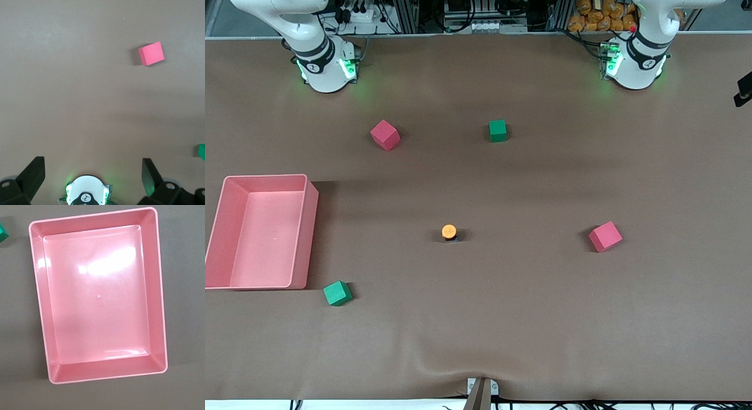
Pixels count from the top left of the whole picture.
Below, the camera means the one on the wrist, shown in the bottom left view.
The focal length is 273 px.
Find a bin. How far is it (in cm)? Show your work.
Location: (47, 333)
Opposite edges: (92, 214), (112, 378)
Span in the image = √((112 − 92)² + (378 − 214)²) = 165 px
Actual span ≈ 32.3 cm
Distance = focal length × actual span ÷ span in the image = 273 × 32.3 ÷ 165 = 53.4 cm
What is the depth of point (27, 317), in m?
0.63
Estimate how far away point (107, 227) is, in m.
0.59
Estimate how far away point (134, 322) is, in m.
0.63
